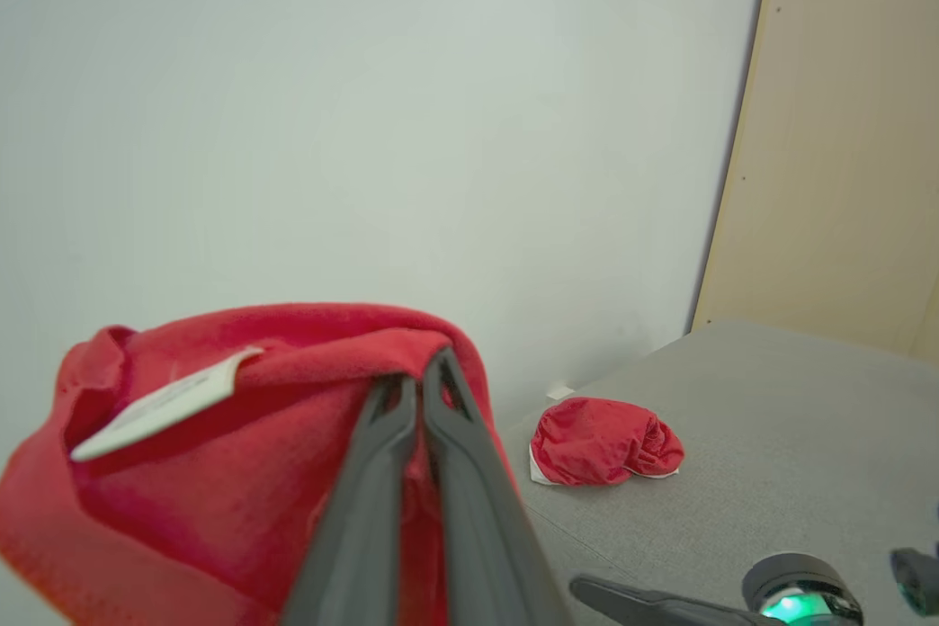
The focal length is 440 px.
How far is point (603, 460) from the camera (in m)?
0.49
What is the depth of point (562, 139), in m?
0.89
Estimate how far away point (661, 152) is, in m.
1.17
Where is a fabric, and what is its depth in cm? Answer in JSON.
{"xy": [601, 440], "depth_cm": 50.8}
